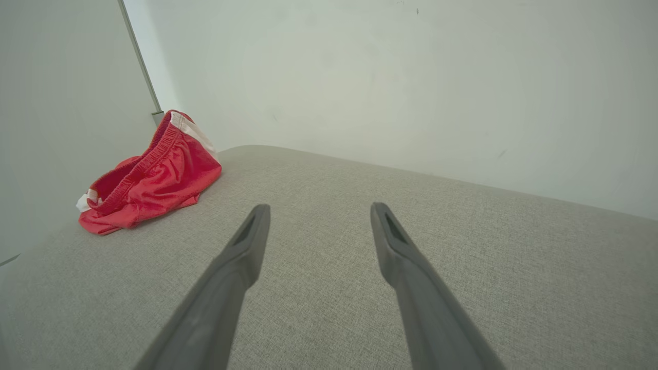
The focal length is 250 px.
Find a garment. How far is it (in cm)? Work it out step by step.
Position in the image: (148, 179)
Edges: (101, 235), (204, 135)
Span in pixels = √((204 - 101)² + (235 - 135)²) = 144 px
Physical span ≈ 20.1 cm
Depth = focal length · physical span / span in pixels = 250 · 20.1 / 144 = 34.9 cm
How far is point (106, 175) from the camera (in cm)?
37.5
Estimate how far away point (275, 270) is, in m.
0.243
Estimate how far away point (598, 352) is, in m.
0.153
